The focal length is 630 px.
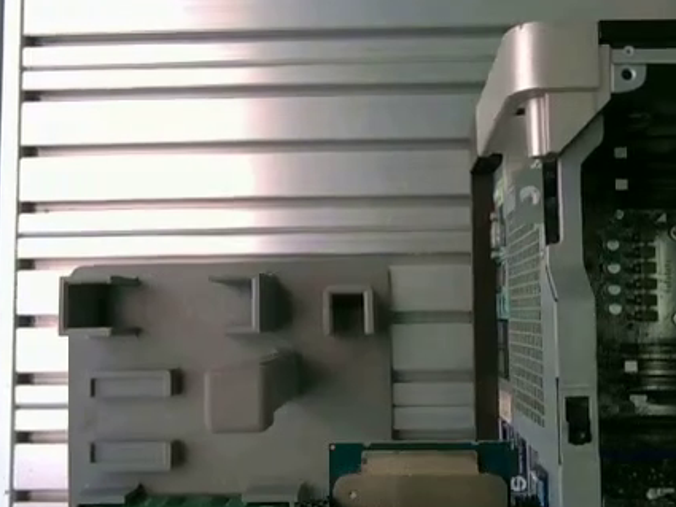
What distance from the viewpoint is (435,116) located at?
1.437 ft

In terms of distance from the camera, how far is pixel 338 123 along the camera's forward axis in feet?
1.455

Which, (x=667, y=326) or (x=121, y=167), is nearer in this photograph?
(x=667, y=326)

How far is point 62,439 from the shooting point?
1.451ft

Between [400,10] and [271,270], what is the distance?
20.4cm

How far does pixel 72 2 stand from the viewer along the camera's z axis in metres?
0.471

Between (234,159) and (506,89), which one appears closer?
(506,89)

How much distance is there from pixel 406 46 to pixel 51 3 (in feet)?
0.842

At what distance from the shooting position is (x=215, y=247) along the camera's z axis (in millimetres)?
443

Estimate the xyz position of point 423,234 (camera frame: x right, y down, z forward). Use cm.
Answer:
(5.9, -1.3, 43.1)

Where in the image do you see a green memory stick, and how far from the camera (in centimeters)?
[196, 503], 40.4 centimeters

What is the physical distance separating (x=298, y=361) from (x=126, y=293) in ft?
0.416

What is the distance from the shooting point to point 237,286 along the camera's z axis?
0.432 meters

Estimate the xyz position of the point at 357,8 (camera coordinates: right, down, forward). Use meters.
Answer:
(0.014, -0.172, 0.451)

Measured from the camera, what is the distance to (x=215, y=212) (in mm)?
446

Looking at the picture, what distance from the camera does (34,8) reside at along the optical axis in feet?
1.552

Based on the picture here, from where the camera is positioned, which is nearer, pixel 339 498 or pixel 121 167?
pixel 339 498

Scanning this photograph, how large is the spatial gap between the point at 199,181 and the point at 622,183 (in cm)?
28.1
